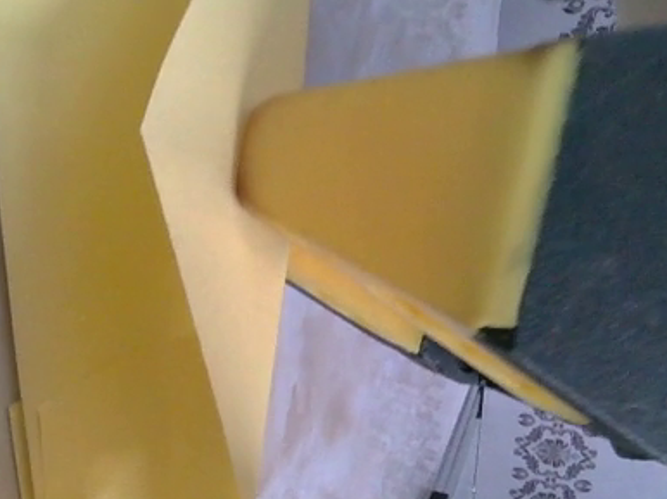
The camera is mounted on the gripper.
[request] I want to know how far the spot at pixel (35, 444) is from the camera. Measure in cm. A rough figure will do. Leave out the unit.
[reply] 9
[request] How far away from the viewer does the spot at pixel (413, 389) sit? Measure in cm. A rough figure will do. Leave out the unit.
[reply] 34
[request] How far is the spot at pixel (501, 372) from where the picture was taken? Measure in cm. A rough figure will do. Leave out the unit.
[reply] 10
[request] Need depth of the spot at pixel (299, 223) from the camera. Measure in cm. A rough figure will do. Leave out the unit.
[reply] 9
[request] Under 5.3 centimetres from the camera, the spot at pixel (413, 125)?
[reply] No
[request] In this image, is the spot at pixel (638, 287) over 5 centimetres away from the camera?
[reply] Yes
